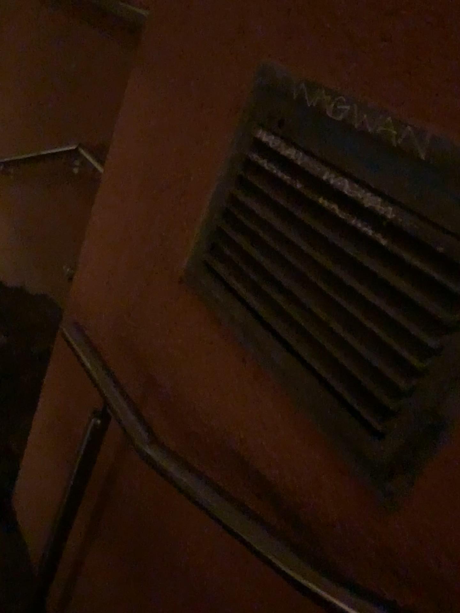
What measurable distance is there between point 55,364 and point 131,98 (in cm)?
78

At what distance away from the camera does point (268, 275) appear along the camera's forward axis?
738 mm

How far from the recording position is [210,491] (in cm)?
72

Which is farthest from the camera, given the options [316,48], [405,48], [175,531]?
[175,531]

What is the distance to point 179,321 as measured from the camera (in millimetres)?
937

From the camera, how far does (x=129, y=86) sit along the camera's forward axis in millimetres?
1110

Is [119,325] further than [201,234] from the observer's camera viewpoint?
Yes

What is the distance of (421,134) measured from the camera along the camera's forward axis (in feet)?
1.88

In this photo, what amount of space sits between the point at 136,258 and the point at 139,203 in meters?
0.11

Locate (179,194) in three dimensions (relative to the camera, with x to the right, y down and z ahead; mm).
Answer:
(-93, -198, 959)

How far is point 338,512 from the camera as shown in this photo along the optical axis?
65 cm

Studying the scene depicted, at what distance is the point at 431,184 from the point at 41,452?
1.38 m

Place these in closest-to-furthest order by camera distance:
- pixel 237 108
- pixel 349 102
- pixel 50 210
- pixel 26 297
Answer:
pixel 349 102 → pixel 237 108 → pixel 26 297 → pixel 50 210

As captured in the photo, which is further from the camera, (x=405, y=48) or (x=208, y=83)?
(x=208, y=83)

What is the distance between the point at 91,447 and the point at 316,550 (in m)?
0.53

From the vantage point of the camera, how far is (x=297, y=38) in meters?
0.73

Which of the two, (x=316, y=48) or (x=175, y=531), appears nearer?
(x=316, y=48)

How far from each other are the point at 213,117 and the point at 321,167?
0.95 ft

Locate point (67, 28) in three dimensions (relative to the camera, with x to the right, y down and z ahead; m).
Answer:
(-0.91, -1.53, 2.89)

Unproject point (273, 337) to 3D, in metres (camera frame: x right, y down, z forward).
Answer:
(0.06, 0.05, 0.73)

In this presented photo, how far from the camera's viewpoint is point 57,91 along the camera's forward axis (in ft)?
9.87

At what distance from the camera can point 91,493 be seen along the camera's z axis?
1179 millimetres

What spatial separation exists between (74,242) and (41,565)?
1892 millimetres
